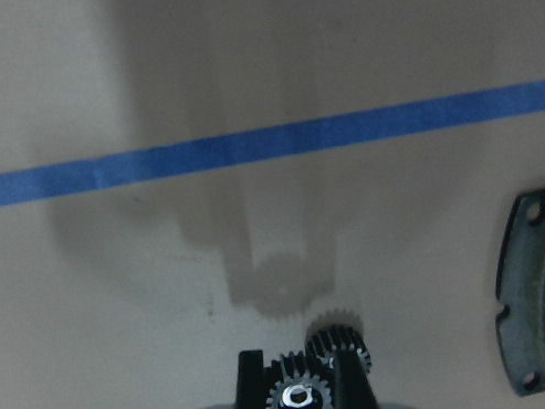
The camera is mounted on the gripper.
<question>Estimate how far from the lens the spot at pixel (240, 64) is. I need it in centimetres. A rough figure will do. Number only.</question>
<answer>14</answer>
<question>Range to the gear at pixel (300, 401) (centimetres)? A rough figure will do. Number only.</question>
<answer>17</answer>
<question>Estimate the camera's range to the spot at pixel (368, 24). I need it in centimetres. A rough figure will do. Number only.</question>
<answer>14</answer>
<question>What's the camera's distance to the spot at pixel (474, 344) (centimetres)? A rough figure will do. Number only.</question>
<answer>20</answer>
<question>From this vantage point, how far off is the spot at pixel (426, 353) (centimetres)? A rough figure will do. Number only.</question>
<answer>20</answer>
